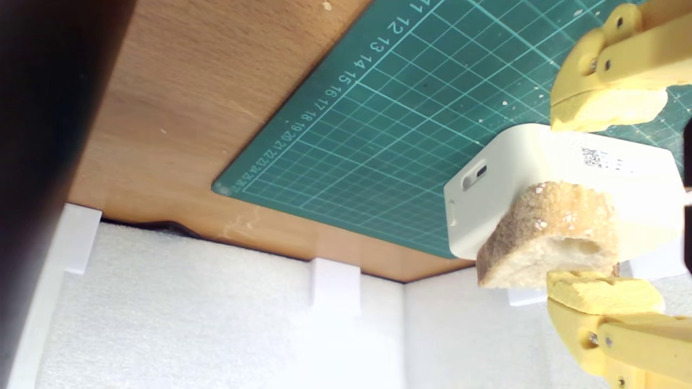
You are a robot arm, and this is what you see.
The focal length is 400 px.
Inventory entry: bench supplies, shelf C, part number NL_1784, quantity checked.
I'd like to know which is nearer the camera: the spot at pixel column 339, row 120 or the spot at pixel column 78, row 223. Answer in a sentence. Comparing how far the spot at pixel column 339, row 120 and the spot at pixel column 78, row 223 are from the camera, the nearer is the spot at pixel column 339, row 120.
Farther one, the spot at pixel column 321, row 129 or the bread near column 548, row 233? Answer in a sentence. Of the two, the spot at pixel column 321, row 129 and the bread near column 548, row 233, the farther is the spot at pixel column 321, row 129.
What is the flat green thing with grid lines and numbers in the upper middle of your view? A cutting mat
What's the z-distance of the spot at pixel column 346, row 111 from the camera? Answer in a sentence. By my estimate, the spot at pixel column 346, row 111 is 269mm from the camera.
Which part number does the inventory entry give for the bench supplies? The entry gives part number NL_1784.
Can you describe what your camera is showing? Yellow gripper fingers are around a piece of bread beside a white device, with a green gridded mat on a wooden surface and white padded walls nearby.
Measure the bread near column 548, row 233 to the spot at pixel column 211, row 214, straight line. Answer in a sentence. The real-world distance between the bread near column 548, row 233 and the spot at pixel column 211, row 214 is approximately 326mm.
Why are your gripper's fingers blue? They aren't blue; they're yellow.
